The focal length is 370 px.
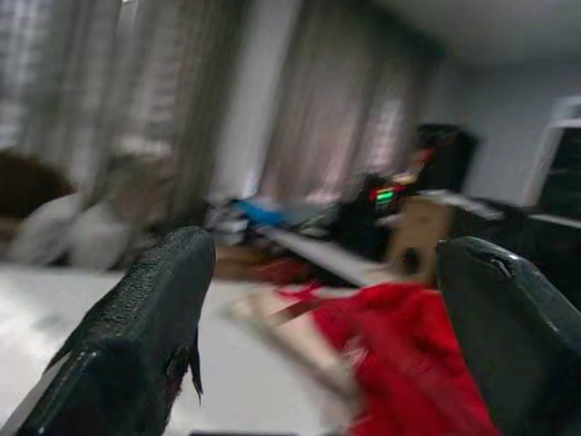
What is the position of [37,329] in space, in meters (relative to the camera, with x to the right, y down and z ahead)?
(-0.311, 0.134, 0.450)

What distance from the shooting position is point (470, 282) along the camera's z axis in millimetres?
83

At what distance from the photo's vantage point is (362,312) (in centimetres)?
67.3

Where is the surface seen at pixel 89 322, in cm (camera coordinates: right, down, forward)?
(-3.4, 1.7, 6.2)

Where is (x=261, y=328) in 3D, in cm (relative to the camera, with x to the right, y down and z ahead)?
(-5.3, 18.8, 63.8)

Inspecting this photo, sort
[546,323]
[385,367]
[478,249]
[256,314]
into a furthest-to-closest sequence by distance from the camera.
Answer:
[256,314]
[385,367]
[478,249]
[546,323]

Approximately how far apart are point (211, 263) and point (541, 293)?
0.261 feet

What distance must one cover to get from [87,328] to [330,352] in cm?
57.6

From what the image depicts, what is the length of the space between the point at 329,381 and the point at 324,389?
1.9 cm

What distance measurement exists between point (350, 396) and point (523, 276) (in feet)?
1.67

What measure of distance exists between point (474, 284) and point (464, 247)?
0.01m

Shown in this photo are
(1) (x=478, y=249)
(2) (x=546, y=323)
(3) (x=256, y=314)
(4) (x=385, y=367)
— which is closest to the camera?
(2) (x=546, y=323)

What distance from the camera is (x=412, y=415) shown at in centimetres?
43.8

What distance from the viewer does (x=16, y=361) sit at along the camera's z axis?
14.99 inches

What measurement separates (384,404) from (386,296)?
0.24m

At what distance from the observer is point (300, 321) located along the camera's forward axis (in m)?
0.67

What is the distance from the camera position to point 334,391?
53.0 centimetres

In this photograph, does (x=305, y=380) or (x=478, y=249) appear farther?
(x=305, y=380)

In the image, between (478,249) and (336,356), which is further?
(336,356)

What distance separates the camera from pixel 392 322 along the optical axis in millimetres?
589

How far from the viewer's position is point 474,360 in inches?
3.21

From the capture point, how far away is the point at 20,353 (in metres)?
0.39
